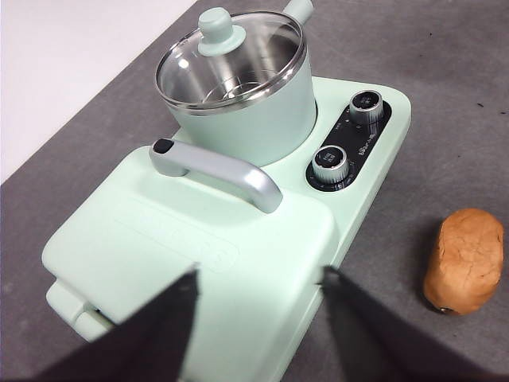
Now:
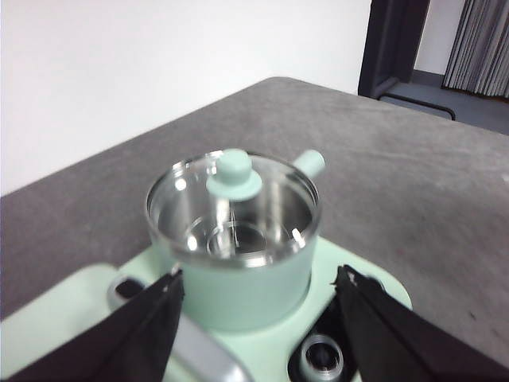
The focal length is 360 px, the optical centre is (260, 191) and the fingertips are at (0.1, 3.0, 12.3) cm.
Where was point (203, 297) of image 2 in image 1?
[227, 139]
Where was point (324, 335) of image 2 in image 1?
[331, 145]
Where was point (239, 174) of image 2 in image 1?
[221, 28]
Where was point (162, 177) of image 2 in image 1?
[164, 60]
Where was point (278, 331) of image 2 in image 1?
[295, 154]
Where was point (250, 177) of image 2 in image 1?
[233, 30]
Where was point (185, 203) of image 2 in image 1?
[194, 81]
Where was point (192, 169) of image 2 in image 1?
[189, 48]
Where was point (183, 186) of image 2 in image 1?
[186, 65]
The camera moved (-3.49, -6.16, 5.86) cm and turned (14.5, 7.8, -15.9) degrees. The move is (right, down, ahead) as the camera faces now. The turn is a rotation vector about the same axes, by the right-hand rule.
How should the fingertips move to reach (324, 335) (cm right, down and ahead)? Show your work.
Match in image 1: (331, 145)
Lens distortion: small
Without the rotation = (331, 145) rotated by (-14.5, -7.8, 15.9) degrees = (279, 250)
Shift in y = 250 − 335 = -85 px
Pixels from centre = 250 − 191 = 59 px
Depth = (focal length × move down − pixels from centre × move ahead) ÷ shift = (360 × (-6.16) − 59 × 5.86) ÷ (-85) = (-2217.6 − 345.74) ÷ (-85) = -2563.34 ÷ (-85) = 30.2 cm
Right of the camera = (x − centre x) × depth ÷ focal length = (324 − 260) × 30.2 ÷ 360 = 5.4 cm
Down from the camera = (y − centre y) × depth ÷ focal length = (335 − 191) × 30.2 ÷ 360 = 12.1 cm
Offset = (right, down, depth) − fingertips = (5.4, 12.1, 30.2) − (0.1, 3.0, 12.3) = (5.3, 9.1, 17.9) cm
Between the fingers? no
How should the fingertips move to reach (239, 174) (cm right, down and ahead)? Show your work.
Match in image 1: (221, 28)
Lens distortion: small
Without the rotation = (221, 28) rotated by (-14.5, -7.8, 15.9) degrees = (208, 115)
Shift in y = 115 − 174 = -59 px
Pixels from centre = 115 − 191 = -76 px
Depth = (focal length × move down − pixels from centre × move ahead) ÷ shift = (360 × (-6.16) − (-76) × 5.86) ÷ (-59) = (-2217.6 − (-445.36)) ÷ (-59) = -1772.24 ÷ (-59) = 30.0 cm
Right of the camera = (x − centre x) × depth ÷ focal length = (239 − 260) × 30.0 ÷ 360 = -1.8 cm
Down from the camera = (y − centre y) × depth ÷ focal length = (174 − 191) × 30.0 ÷ 360 = -1.4 cm
Offset = (right, down, depth) − fingertips = (-1.8, -1.4, 30.0) − (0.1, 3.0, 12.3) = (-1.9, -4.4, 17.7) cm
Between the fingers? no
